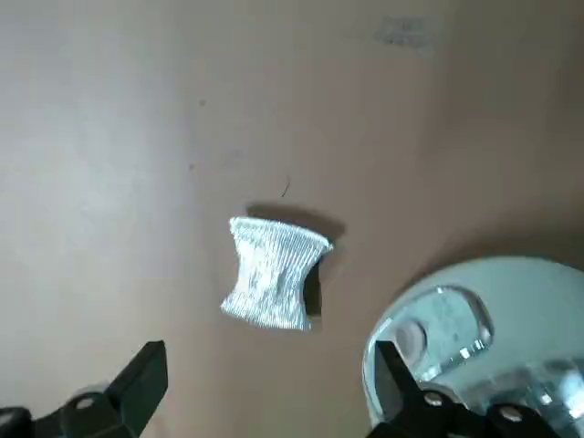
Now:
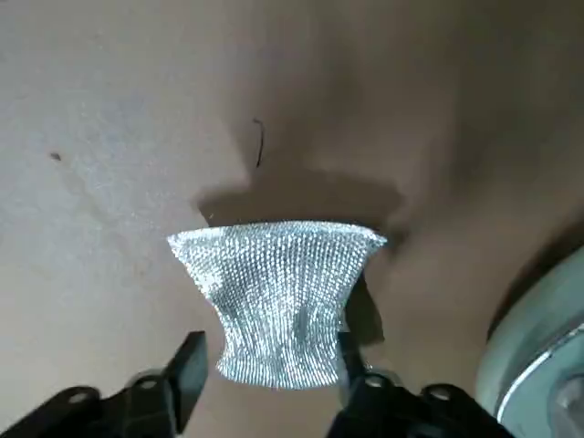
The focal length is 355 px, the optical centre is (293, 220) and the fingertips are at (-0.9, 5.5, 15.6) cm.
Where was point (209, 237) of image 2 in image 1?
[250, 223]
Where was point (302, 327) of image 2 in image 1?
[281, 283]
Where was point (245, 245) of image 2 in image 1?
[267, 233]
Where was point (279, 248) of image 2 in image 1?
[280, 237]
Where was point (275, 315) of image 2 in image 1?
[269, 275]
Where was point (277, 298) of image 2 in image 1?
[272, 264]
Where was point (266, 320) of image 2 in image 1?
[263, 277]
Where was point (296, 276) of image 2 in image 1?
[284, 254]
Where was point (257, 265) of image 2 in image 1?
[267, 243]
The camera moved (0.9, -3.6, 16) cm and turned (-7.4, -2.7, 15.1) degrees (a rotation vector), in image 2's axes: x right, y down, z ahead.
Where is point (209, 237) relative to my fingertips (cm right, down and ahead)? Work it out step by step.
In image 1: (250, 223)
Lens distortion: small
With the camera's turn undone = (250, 223) rotated by (7.4, 2.7, -15.1) degrees = (263, 187)
Disparity in x = 263 - 209 = 54 px
Pixels from centre = 263 - 293 = -30 px
Depth = (focal length * move right - pixels from centre * move ahead) / disparity = (355 * 0.9 - (-30) * 16) / 54 = (319.5 - (-480)) / 54 = 799.5 / 54 = 14.8 cm
Right of the camera = (x - centre x) * depth / focal length = (209 - 293) * 14.8 / 355 = -3.5 cm
Down from the camera = (y - centre y) * depth / focal length = (237 - 220) * 14.8 / 355 = 0.7 cm
Offset = (right, down, depth) - fingertips = (-3.5, 0.7, 14.8) - (-0.9, 5.5, 15.6) = (-2.6, -4.8, -0.8) cm
Between the fingers? no
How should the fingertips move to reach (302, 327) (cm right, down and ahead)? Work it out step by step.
In image 1: (281, 283)
Lens distortion: small
With the camera's turn undone = (281, 283) rotated by (7.4, 2.7, -15.1) degrees = (308, 236)
Disparity in y = 236 - 327 = -91 px
Pixels from centre = 236 - 220 = 16 px
Depth = (focal length * move down - pixels from centre * move ahead) / disparity = (355 * (-3.6) - 16 * 16) / (-91) = (-1278 - 256) / (-91) = -1534 / (-91) = 16.9 cm
Right of the camera = (x - centre x) * depth / focal length = (302 - 293) * 16.9 / 355 = 0.4 cm
Down from the camera = (y - centre y) * depth / focal length = (327 - 220) * 16.9 / 355 = 5.1 cm
Offset = (right, down, depth) - fingertips = (0.4, 5.1, 16.9) - (-0.9, 5.5, 15.6) = (1.3, -0.4, 1.3) cm
Between the fingers? maybe
